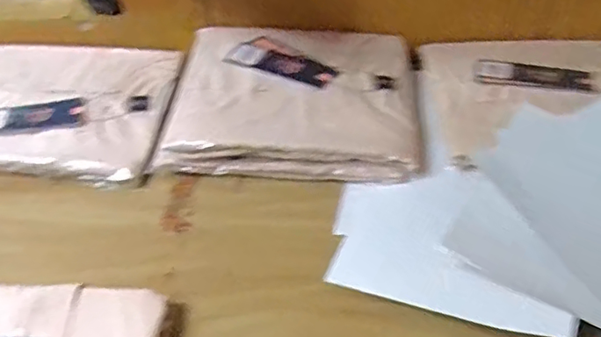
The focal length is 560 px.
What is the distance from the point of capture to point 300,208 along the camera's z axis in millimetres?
560

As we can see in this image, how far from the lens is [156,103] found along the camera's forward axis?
65.0 centimetres

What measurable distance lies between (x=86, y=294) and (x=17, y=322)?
55 millimetres

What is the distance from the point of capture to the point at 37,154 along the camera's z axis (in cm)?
59.9

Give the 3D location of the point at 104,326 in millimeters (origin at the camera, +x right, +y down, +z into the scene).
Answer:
(-155, 125, 438)

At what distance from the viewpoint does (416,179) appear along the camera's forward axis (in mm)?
550

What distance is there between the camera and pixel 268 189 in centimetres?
57.5

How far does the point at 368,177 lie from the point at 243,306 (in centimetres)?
18.0

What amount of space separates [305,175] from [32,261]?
0.285 metres

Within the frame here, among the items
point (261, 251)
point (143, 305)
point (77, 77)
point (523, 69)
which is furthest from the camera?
point (77, 77)

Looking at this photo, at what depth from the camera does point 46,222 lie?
564 mm

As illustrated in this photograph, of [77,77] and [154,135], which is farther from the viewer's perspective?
[77,77]

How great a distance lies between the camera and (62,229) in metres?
0.559

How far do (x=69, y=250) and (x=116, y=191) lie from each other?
0.244ft

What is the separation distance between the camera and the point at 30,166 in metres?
0.575

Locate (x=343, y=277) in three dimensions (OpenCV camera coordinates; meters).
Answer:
(0.039, 0.098, 0.499)

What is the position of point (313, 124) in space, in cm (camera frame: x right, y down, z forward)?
(1.3, -4.6, 57.0)

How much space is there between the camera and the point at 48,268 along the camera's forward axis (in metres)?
0.546

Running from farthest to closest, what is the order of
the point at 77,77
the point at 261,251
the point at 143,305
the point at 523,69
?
the point at 77,77 > the point at 523,69 > the point at 261,251 > the point at 143,305

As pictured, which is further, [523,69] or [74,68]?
[74,68]

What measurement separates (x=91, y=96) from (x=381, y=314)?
0.402 m

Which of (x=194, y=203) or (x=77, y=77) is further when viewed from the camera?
(x=77, y=77)

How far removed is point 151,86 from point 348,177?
0.272m
